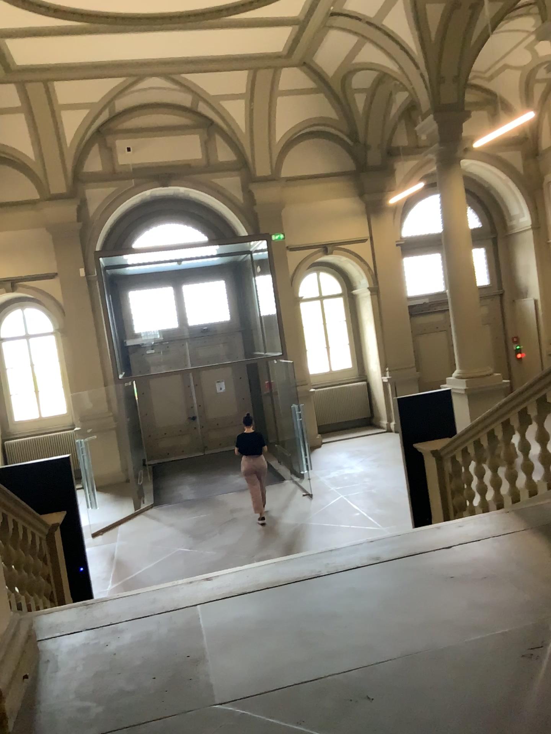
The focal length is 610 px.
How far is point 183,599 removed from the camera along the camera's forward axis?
11.8ft

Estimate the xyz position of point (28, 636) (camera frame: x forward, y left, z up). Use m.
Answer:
(3.05, 1.24, -1.36)

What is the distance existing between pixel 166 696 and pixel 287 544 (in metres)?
2.16

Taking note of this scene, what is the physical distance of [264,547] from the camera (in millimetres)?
4777

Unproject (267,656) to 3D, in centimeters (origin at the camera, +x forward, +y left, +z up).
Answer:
(284, 5, -136)

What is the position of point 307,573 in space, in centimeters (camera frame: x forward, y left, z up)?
(372, -19, -127)

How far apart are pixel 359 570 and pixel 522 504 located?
140 cm

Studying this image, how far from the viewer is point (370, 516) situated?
4.97m

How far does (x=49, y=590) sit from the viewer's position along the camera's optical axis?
4.27m

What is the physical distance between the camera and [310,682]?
2.60 m

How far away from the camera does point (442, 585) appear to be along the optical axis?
333 cm

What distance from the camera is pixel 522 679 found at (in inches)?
95.5

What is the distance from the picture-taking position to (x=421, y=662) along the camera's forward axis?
263 centimetres

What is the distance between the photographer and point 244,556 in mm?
4727
